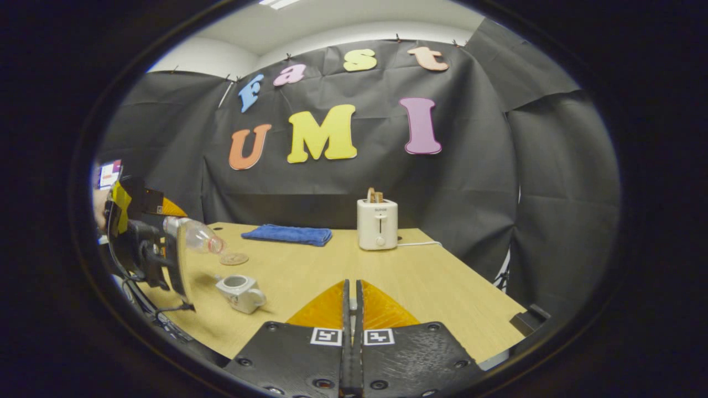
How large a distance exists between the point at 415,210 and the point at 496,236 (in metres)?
0.404

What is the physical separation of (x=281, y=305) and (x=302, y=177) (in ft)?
2.220

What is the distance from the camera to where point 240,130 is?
2.820 feet

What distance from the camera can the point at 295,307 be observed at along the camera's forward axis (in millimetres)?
235

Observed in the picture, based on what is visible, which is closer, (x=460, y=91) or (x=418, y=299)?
(x=418, y=299)

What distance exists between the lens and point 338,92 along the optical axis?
2.439 feet

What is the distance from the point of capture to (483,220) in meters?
0.600

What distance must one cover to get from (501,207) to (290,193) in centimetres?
96.8

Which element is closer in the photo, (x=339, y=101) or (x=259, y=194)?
(x=339, y=101)

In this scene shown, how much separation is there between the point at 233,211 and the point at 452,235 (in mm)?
1174

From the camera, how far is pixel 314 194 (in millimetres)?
792

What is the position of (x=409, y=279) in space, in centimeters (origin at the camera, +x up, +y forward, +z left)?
(-18.4, 33.5, -11.2)

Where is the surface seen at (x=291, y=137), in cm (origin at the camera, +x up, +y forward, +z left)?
(38.8, 80.9, 33.8)

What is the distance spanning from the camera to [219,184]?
0.863 metres

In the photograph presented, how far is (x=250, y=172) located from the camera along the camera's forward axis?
0.847 metres

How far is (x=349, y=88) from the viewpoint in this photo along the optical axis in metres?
0.730
